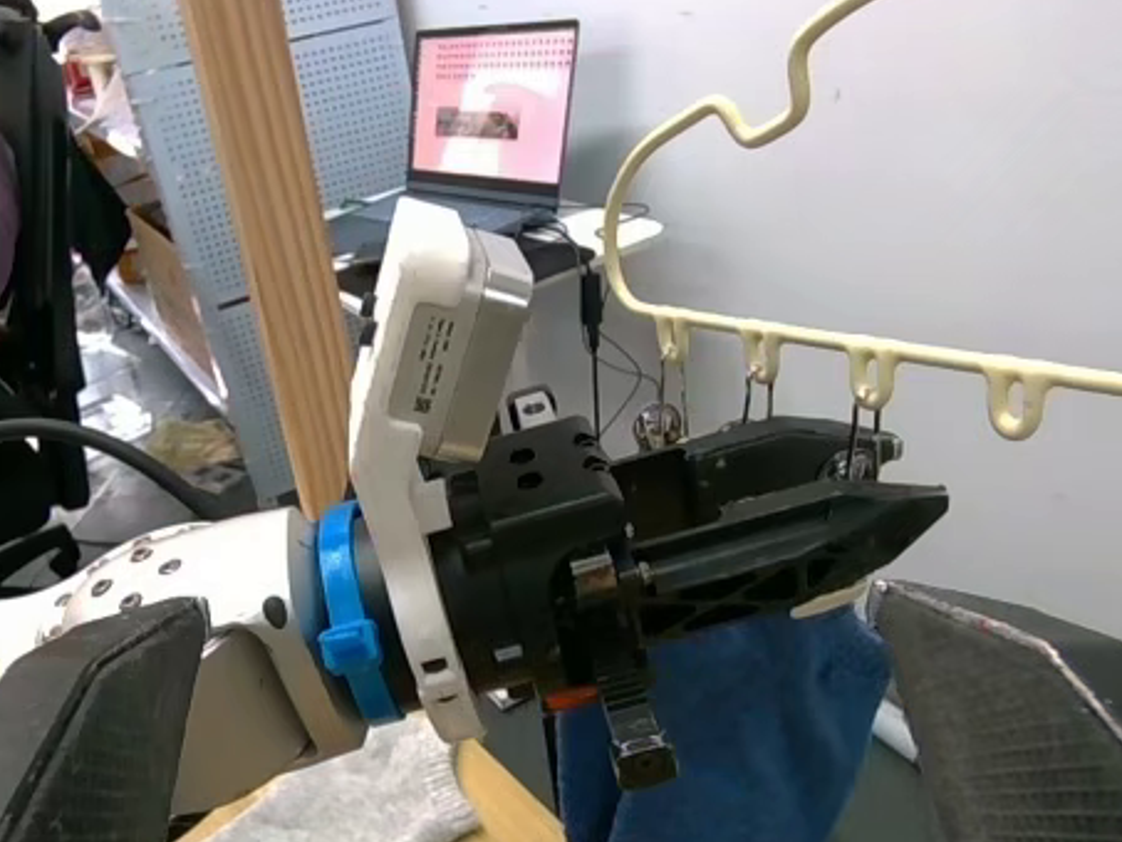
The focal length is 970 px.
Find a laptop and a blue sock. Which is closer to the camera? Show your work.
Laptop: pixel (494, 85), depth ≈ 140.6 cm
Blue sock: pixel (769, 699), depth ≈ 31.0 cm
Comparison: 31.0 < 140.6
Closer to the camera: blue sock
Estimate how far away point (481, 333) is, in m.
0.193
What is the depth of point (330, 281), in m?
0.535
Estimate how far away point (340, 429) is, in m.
0.567
